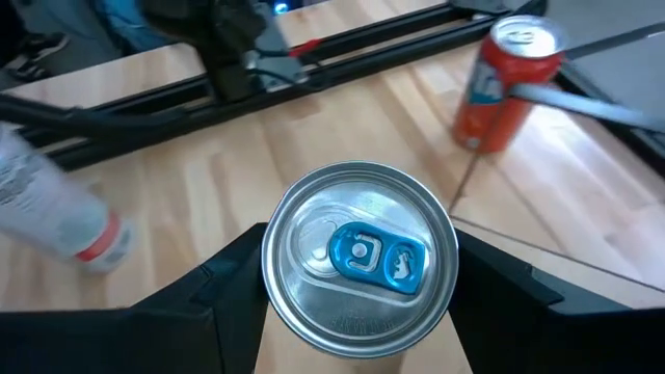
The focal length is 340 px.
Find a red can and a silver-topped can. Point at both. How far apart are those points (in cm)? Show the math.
Red can: pixel (521, 56), depth ≈ 26.8 cm
Silver-topped can: pixel (358, 250), depth ≈ 8.8 cm
Difference in the image plane ≈ 18.8 cm
Depth difference = 26.8 - 8.8 = 18.0 cm
Distance = √(difference in the image plane² + depth difference²) = √(18.8² + 18.0²) = 26.0 cm
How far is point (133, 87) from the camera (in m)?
0.459
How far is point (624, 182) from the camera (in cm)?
33.4
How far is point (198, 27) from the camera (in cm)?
30.9
